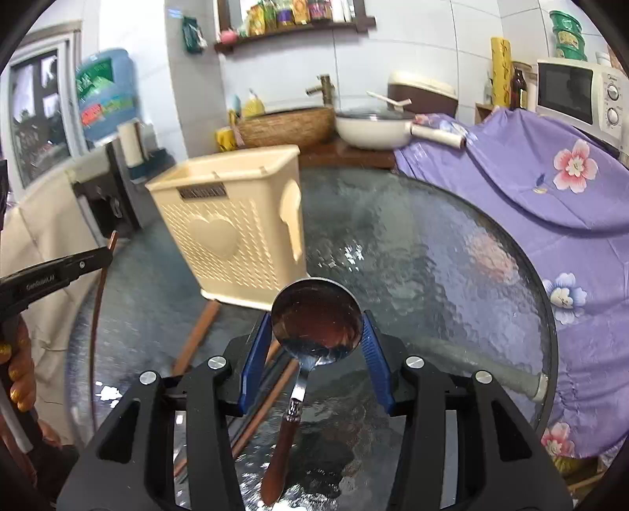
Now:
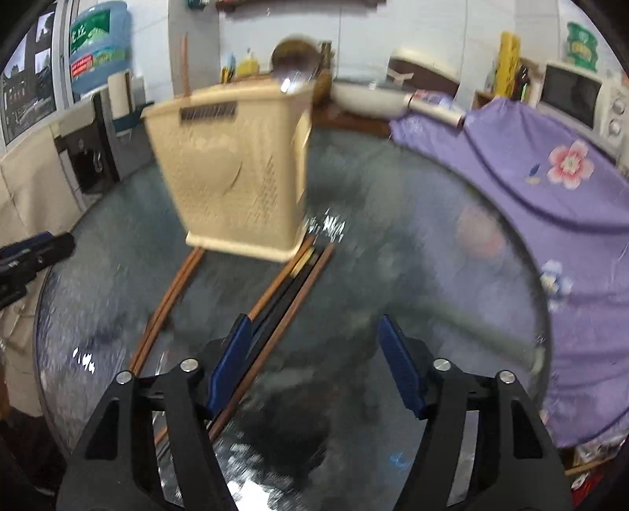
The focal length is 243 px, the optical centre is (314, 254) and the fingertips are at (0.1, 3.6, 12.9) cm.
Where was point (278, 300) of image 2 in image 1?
[288, 346]
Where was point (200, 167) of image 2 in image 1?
[204, 236]
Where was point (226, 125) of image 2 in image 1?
[219, 202]
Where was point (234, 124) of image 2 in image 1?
[226, 201]
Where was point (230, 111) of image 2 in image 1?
[220, 190]
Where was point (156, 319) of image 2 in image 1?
[179, 367]
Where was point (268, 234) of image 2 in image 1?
[272, 289]
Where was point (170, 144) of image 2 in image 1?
[174, 215]
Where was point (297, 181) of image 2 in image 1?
[291, 241]
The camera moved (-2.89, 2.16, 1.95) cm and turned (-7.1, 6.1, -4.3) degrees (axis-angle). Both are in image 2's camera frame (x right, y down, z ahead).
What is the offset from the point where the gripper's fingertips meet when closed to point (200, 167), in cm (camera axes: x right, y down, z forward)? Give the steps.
Match in image 1: (204, 236)
Lens distortion: too large to triangulate
Depth by eye ~ 17.8 cm
Right of the camera ~ -9.5 cm
Down from the camera ~ -7.2 cm
Offset = (right, down, depth) - fingertips = (-9.5, -7.2, 17.8) - (0.1, 3.6, 12.9) = (-9.6, -10.8, 4.9) cm
Between the fingers? no
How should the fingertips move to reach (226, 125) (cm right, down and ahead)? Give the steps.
Match in image 1: (219, 202)
Lens distortion: too large to triangulate
Depth by eye ~ 14.7 cm
Right of the camera ~ -6.3 cm
Down from the camera ~ -9.2 cm
Offset = (right, down, depth) - fingertips = (-6.3, -9.2, 14.7) - (0.1, 3.6, 12.9) = (-6.4, -12.8, 1.8) cm
Between the fingers? no
